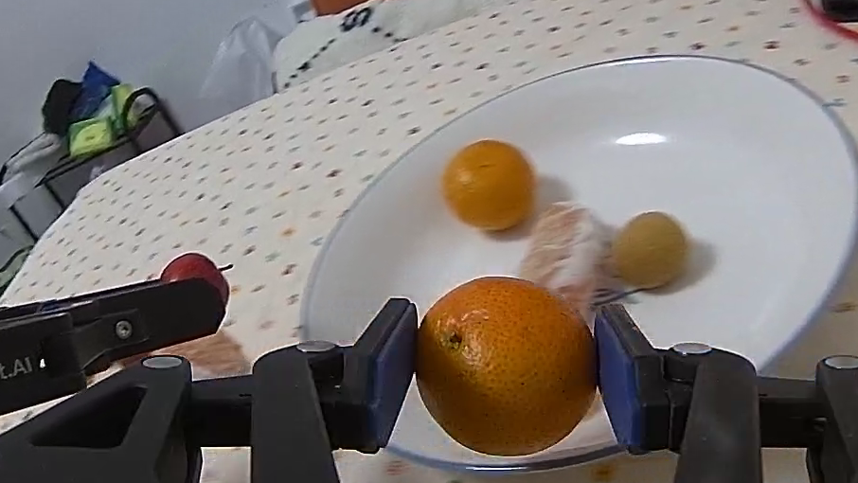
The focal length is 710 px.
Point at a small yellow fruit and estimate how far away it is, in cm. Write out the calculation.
Pixel: (649, 255)
Edge pixels: (611, 250), (688, 250)
Span in pixels = 688 - 611 = 77 px
Real span ~ 2.7 cm
Distance from the camera = focal length * real span / span in pixels = 710 * 2.7 / 77 = 24.9 cm
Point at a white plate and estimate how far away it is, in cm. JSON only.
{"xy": [727, 148], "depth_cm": 27.4}
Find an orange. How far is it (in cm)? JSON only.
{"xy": [507, 370], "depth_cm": 11.8}
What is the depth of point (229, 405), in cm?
8.5
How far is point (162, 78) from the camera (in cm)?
187.2
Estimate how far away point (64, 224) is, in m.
0.550
